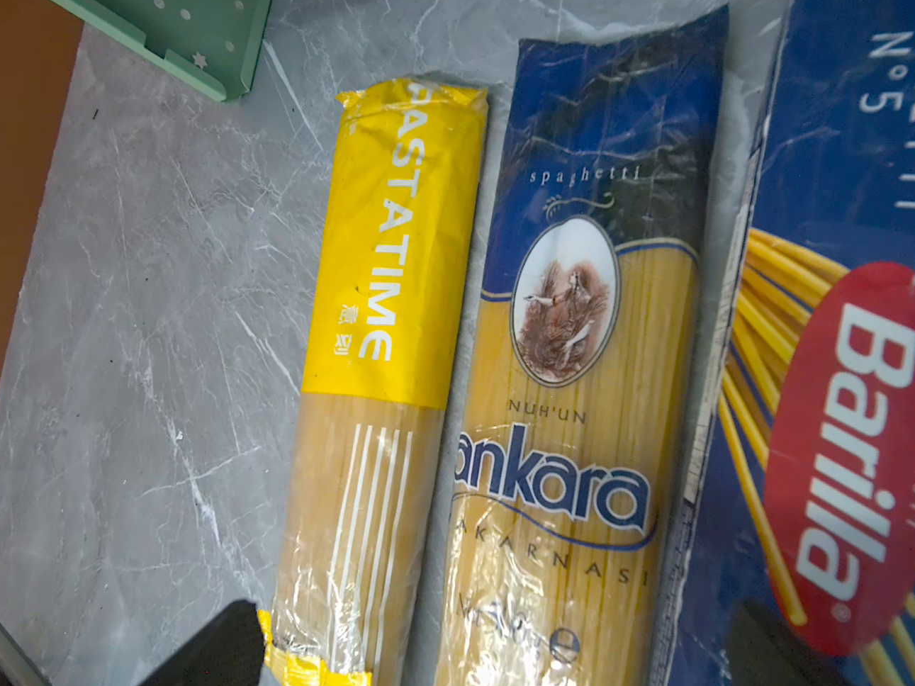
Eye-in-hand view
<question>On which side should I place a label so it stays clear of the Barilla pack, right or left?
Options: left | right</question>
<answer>left</answer>
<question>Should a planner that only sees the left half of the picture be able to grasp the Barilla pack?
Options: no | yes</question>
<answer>no</answer>
